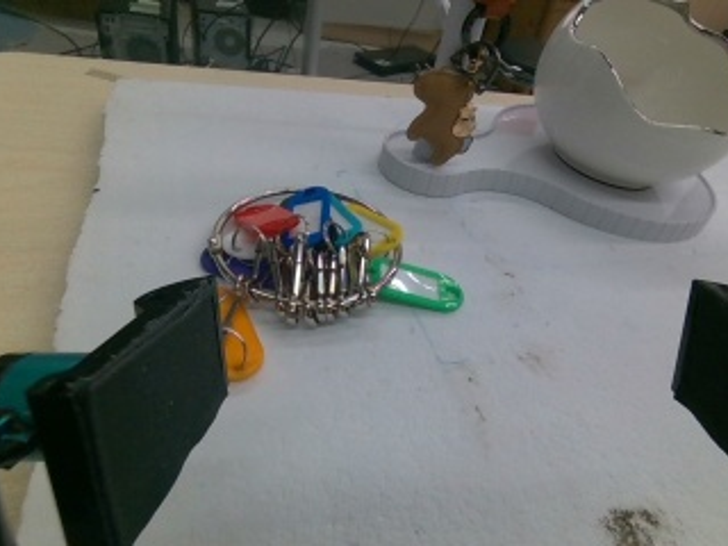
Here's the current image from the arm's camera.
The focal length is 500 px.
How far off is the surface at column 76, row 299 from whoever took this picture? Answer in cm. 20 centimeters.
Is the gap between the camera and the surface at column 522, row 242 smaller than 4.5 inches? No.
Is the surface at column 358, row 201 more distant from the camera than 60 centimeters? No.
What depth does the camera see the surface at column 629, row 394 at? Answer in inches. 8 inches.
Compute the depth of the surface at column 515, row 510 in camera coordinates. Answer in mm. 161 millimeters.
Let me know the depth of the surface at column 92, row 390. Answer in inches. 2 inches.
